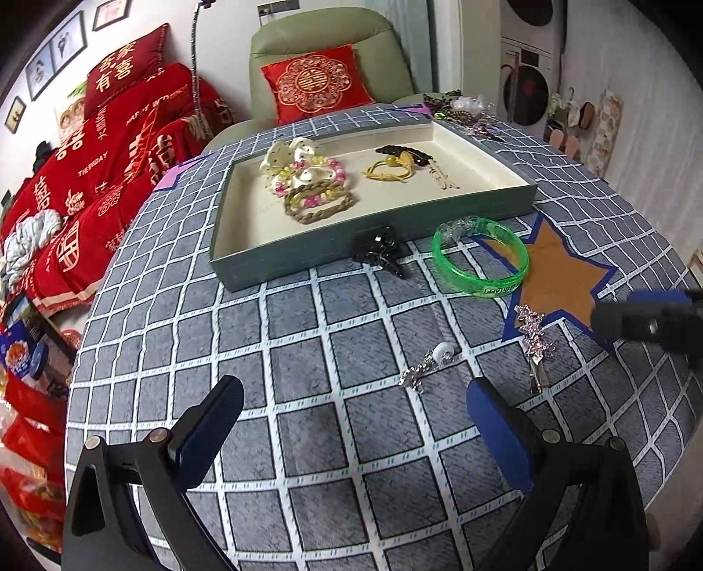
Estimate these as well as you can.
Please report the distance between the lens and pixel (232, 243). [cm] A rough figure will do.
I'd say 22 centimetres.
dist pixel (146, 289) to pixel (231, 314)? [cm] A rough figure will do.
Looks like 13 centimetres.
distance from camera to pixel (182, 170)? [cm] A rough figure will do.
44 centimetres or so.
